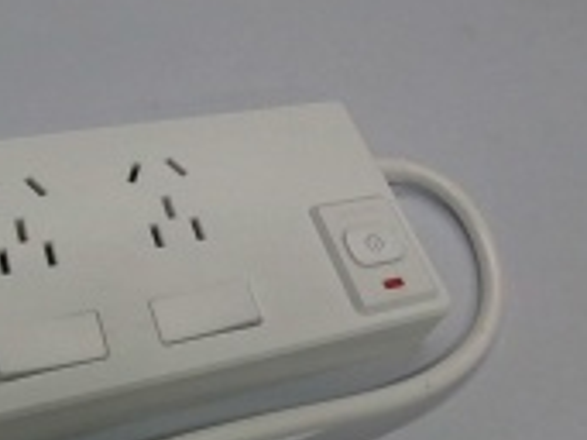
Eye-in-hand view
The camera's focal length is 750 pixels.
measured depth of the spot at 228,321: 206 mm
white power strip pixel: 42,266
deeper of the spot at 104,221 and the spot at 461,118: The spot at 461,118
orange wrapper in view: No
